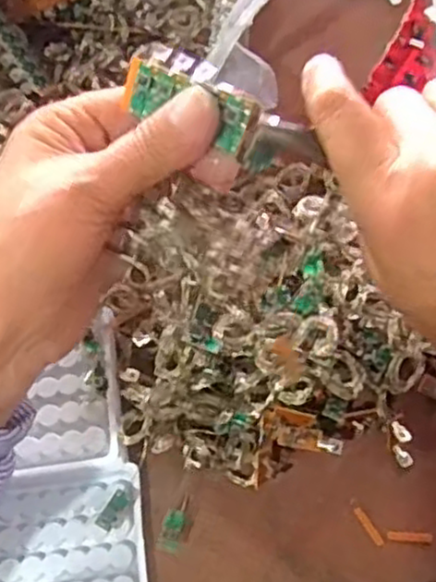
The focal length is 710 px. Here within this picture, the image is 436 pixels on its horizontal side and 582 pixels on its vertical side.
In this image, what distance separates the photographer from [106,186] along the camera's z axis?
26.6cm

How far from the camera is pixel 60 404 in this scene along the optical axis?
1.253 ft

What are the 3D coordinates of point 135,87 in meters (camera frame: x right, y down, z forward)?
(-0.033, -0.081, 0.285)

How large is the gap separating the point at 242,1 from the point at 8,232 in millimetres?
233

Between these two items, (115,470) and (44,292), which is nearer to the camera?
(44,292)

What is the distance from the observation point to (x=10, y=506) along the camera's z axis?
0.38 meters

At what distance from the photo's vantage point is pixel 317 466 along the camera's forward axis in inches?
15.10

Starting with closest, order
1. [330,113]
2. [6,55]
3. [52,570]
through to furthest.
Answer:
[330,113]
[52,570]
[6,55]

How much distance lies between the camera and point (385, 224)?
0.26 meters

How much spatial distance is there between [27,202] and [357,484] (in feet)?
0.76

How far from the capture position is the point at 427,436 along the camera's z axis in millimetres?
389

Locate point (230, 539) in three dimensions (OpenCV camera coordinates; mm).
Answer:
(7, 132, 374)

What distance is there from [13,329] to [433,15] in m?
0.40

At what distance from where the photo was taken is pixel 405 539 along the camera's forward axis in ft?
1.20

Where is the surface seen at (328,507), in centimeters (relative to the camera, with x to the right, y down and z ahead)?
(5.9, 11.6, 37.6)

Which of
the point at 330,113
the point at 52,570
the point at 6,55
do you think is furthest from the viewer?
the point at 6,55

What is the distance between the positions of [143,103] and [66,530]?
0.745 ft

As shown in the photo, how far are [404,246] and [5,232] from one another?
14.4cm

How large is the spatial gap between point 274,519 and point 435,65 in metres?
0.32

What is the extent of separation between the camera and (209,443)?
0.38 m

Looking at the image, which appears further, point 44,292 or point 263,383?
point 263,383

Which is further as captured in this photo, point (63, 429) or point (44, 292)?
point (63, 429)

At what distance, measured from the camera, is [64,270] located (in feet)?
0.88
